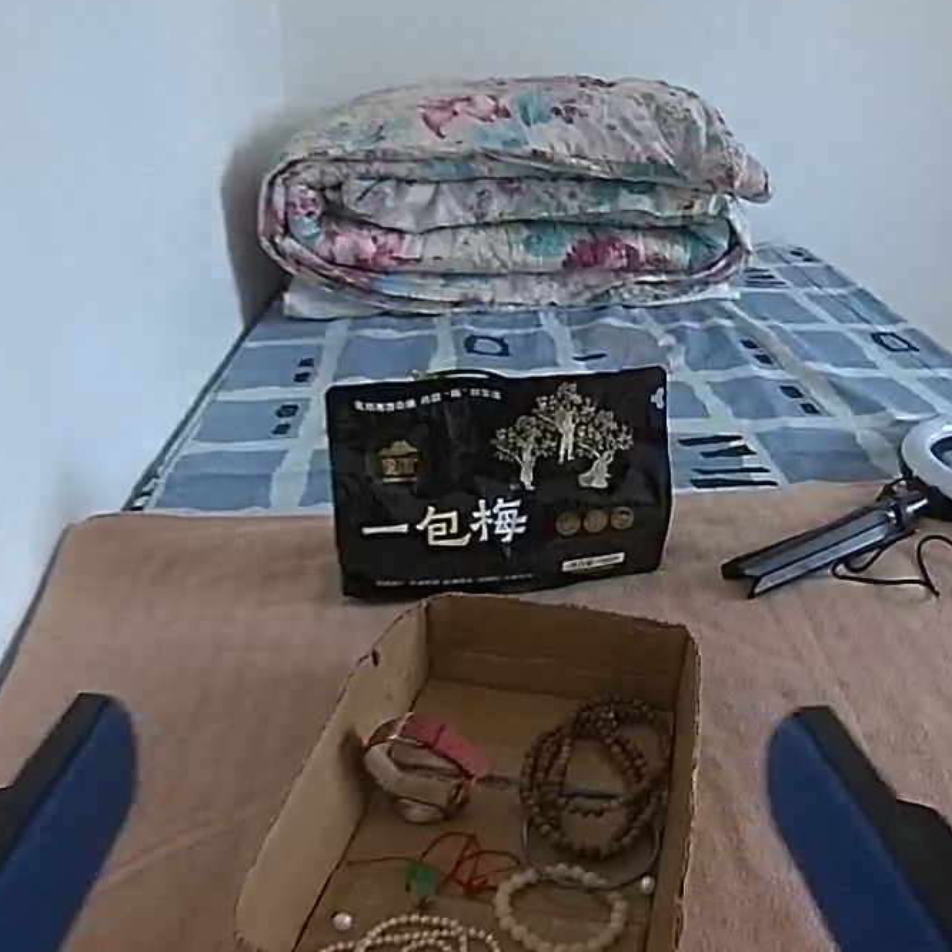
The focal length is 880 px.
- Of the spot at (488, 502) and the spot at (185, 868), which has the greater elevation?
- the spot at (488, 502)
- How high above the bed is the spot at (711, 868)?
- 0.000 m
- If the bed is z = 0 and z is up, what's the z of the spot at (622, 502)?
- 0.063 m
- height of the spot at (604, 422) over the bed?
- 0.118 m
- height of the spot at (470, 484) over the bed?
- 0.086 m
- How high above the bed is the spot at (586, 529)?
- 0.048 m
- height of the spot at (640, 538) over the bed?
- 0.035 m
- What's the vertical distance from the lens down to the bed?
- 0.352 m
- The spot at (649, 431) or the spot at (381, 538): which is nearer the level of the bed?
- the spot at (381, 538)
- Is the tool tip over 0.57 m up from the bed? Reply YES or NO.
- NO
